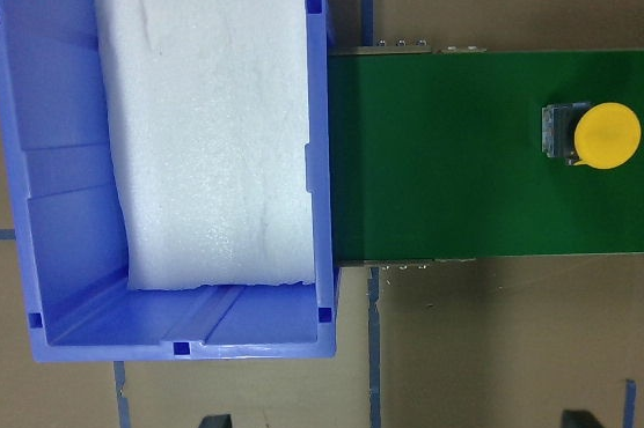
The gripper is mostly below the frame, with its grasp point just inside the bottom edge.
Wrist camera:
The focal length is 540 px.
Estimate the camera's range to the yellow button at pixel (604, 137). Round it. 13 inches.
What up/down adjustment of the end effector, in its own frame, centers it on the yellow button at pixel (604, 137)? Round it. Up 4 inches.
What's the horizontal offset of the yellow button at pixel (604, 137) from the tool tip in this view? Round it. Right 6 inches.
